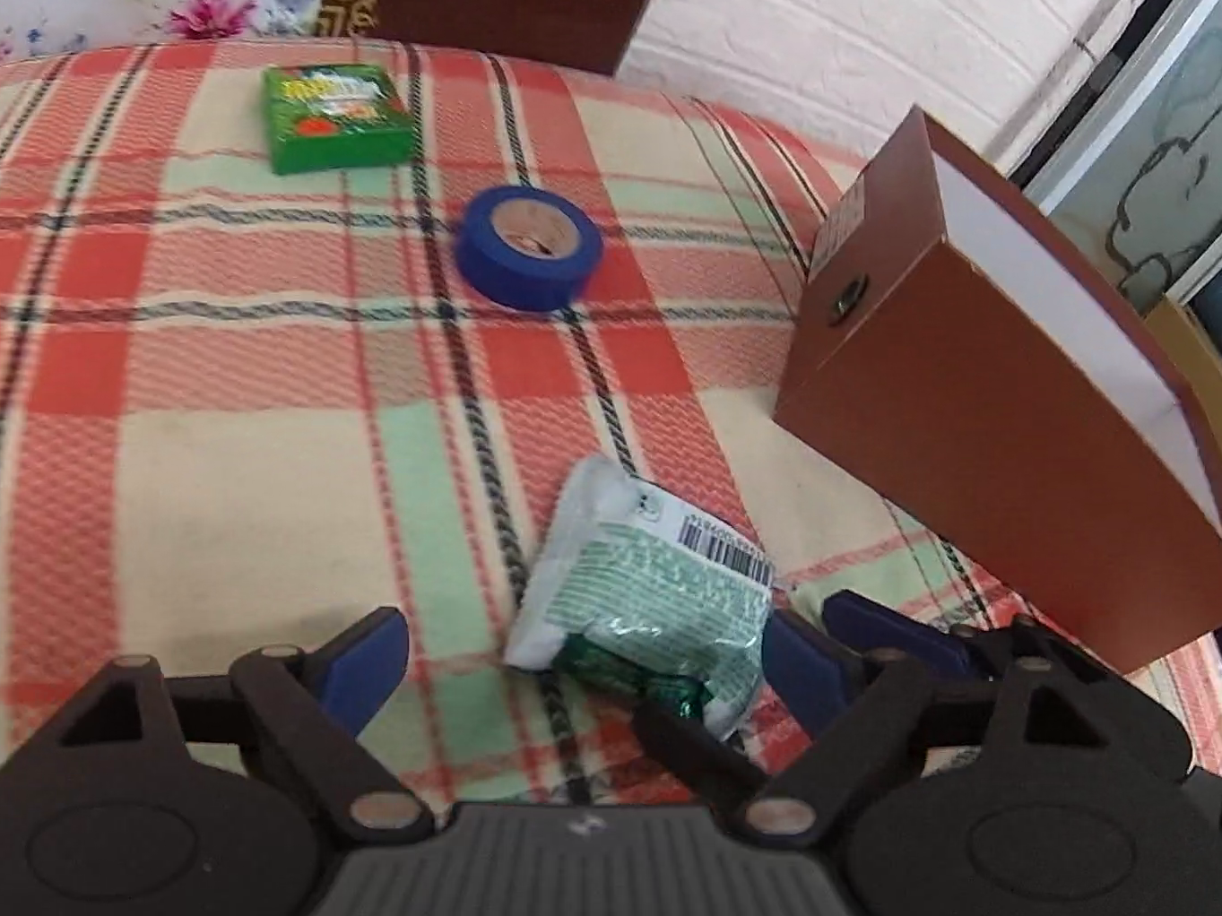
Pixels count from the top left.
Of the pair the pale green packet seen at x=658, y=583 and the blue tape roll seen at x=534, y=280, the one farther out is the blue tape roll.
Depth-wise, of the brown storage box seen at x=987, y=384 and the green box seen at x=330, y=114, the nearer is the brown storage box.
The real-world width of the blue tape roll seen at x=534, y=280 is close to 5.0 cm.
